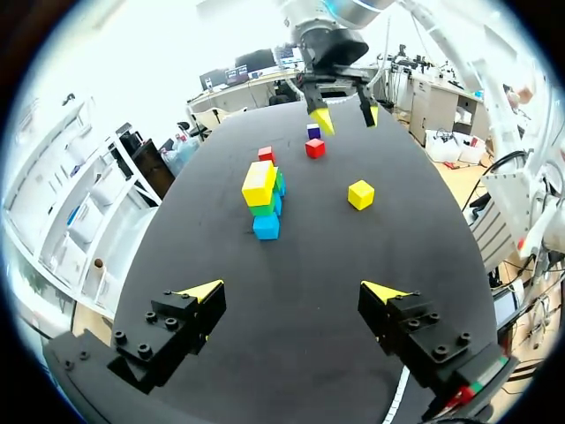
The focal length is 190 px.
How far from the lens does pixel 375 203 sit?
0.285 meters

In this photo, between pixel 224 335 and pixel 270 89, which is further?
pixel 270 89

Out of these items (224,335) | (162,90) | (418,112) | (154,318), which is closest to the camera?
(154,318)

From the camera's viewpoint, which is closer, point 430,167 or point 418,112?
point 430,167

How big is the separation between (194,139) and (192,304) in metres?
2.268

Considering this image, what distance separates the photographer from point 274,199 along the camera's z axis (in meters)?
0.273

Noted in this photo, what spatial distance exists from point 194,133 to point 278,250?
2260mm

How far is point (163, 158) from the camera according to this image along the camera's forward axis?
1611mm

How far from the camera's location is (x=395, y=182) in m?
0.306

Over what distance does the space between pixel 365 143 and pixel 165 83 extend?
3057 mm

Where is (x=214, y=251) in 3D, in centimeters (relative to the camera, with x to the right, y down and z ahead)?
(-12.6, 5.7, 28.3)

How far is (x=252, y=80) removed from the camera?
1939 millimetres

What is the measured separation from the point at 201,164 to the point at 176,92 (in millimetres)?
2768

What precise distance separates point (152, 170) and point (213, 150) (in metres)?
1.511

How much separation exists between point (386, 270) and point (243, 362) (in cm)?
21.4

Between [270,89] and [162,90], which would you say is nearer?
[162,90]

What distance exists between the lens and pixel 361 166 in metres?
0.351

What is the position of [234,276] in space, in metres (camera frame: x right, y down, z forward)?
(-0.081, 0.086, 0.248)

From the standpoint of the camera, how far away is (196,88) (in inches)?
92.17

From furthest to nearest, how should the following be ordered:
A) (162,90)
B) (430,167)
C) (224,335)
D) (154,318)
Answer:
(162,90) → (430,167) → (224,335) → (154,318)

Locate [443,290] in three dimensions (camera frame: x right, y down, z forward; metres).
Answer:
(0.202, 0.098, 0.170)

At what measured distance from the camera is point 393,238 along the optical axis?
0.238m

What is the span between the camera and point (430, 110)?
1239 mm
